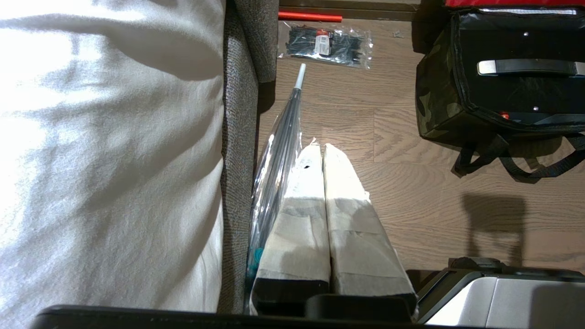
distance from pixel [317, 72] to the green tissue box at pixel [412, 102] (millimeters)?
not in the image
